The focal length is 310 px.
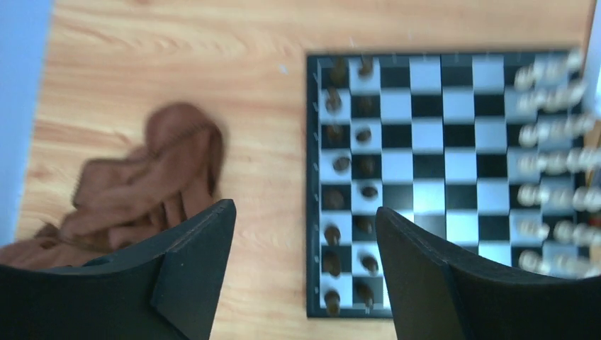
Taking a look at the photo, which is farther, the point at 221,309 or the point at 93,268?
the point at 221,309

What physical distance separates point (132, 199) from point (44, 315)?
0.293m

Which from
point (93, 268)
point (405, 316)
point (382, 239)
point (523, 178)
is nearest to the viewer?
point (93, 268)

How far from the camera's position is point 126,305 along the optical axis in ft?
0.201

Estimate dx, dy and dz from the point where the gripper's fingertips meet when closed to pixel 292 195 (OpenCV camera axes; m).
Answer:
(-0.014, 0.006, 0.186)

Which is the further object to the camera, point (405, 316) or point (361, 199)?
point (361, 199)

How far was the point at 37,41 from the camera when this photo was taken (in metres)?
0.362

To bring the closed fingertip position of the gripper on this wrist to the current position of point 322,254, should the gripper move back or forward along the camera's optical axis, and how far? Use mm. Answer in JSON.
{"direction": "forward", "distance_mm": 165}

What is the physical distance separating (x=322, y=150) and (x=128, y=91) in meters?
0.236

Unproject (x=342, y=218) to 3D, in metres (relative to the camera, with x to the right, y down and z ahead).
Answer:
(0.038, 0.047, 0.315)

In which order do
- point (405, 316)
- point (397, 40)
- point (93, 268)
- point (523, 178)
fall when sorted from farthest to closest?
point (397, 40) → point (523, 178) → point (405, 316) → point (93, 268)

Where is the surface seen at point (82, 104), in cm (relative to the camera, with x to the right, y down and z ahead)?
(-26.1, -8.0, 35.3)

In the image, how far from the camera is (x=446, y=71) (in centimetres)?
31.7

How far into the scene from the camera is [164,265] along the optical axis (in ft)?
0.254

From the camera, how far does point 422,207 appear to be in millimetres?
311

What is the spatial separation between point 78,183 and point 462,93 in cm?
42.9

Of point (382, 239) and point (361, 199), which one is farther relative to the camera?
point (361, 199)

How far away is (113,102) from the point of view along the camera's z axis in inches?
13.81

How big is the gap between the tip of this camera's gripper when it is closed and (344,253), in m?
0.180

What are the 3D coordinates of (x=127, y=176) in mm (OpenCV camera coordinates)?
(-184, 4, 314)

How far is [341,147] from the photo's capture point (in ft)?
1.045

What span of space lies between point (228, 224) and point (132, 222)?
0.225 meters

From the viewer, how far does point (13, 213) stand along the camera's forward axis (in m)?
0.350

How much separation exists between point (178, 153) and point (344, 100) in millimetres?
176

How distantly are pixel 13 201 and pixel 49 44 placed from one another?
0.189 metres

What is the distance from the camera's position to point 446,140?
0.313m

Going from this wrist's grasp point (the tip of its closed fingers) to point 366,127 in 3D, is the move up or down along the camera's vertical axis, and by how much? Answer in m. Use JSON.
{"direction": "up", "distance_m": 0.066}
